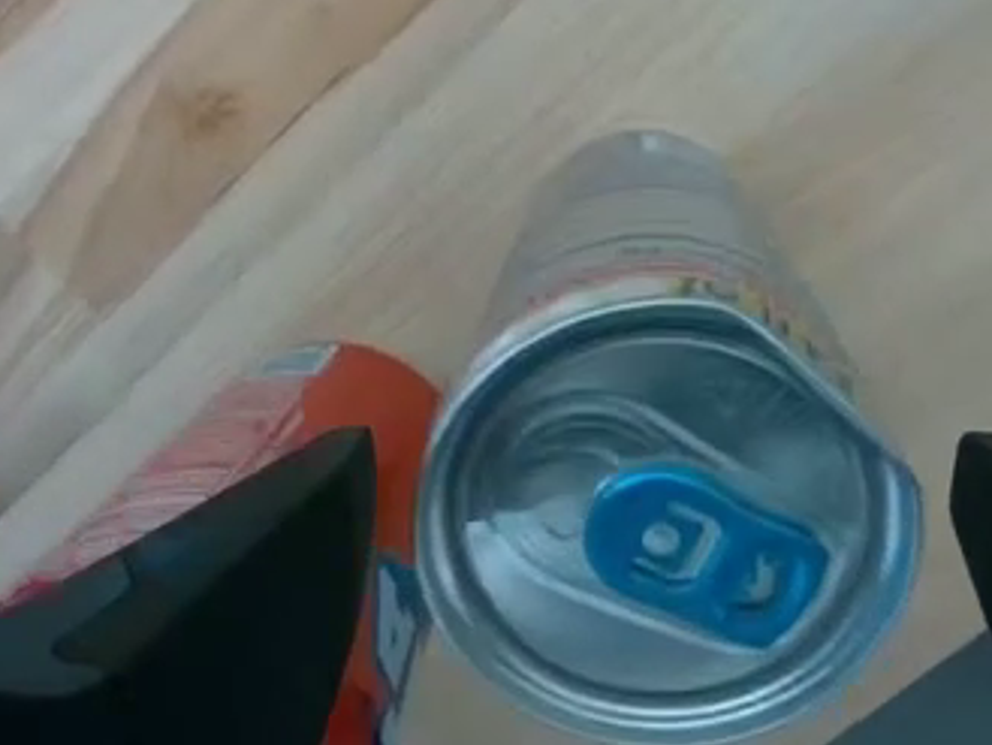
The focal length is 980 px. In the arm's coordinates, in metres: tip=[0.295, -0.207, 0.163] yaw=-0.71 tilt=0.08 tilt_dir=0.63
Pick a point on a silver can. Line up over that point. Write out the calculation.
Silver can: at (667, 502)
Where the gripper would land: (668, 472)
Error right in the picture ≈ -0.002 m
Error up in the picture ≈ 0.002 m
Picture right, in the arm's axes = (cos(yaw), sin(yaw)) = (cos(-0.71), sin(-0.71)) = (0.758, -0.652)
Picture up, in the arm's axes = (-sin(yaw), cos(yaw)) = (0.652, 0.758)
Move = error right * picture right + error up * picture up = -0.002 * (0.758, -0.652) + 0.002 * (0.652, 0.758) = (0.000, 0.003) m
New position = tip + move = (0.295, -0.207) + (0.000, 0.003) = (0.295, -0.204) m
Length of the move = sqrt(0.000^2 + 0.003^2) = 0.003 m
Lined up before moving (within 0.02 m)? 0.003 < 0.02, so yes
